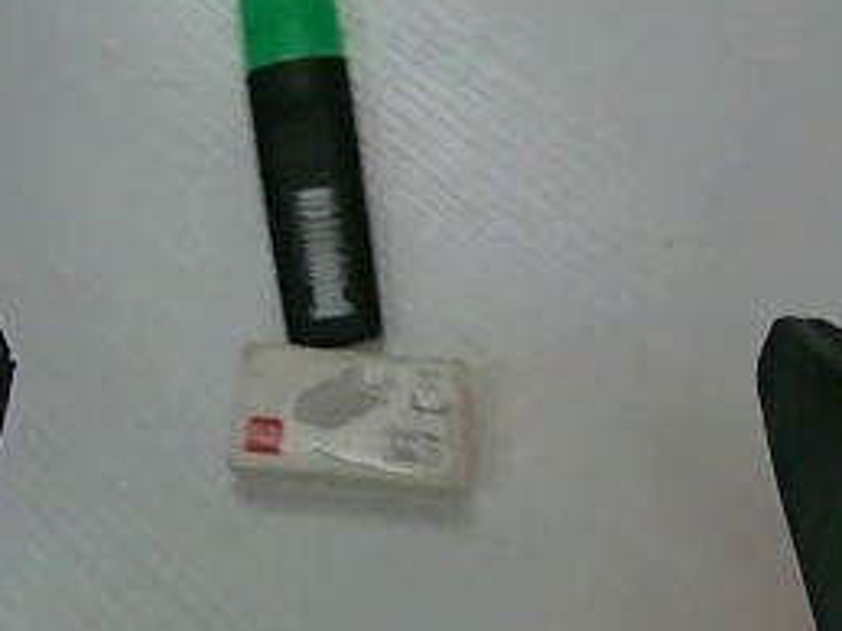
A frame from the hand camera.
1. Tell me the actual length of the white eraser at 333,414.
5.3 centimeters
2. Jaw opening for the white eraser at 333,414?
3.0 centimeters
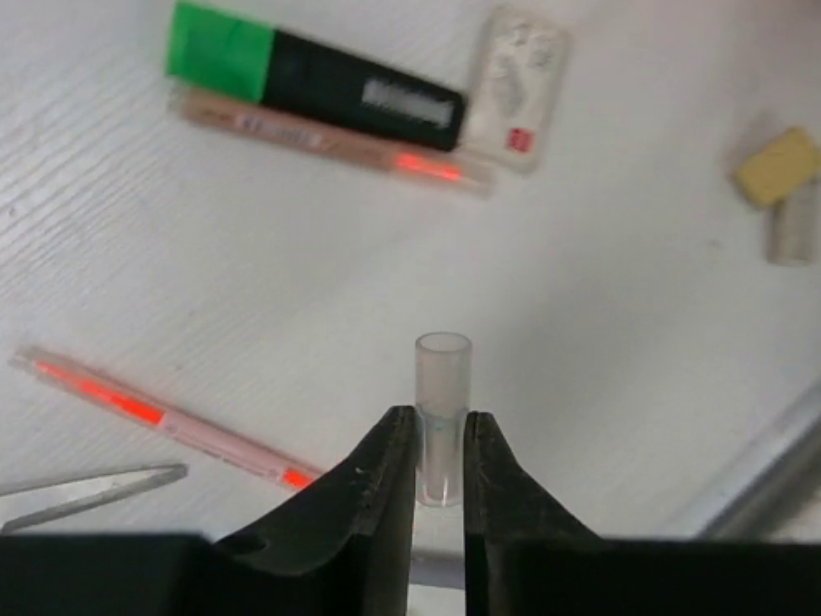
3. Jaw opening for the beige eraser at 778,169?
2.2 centimeters
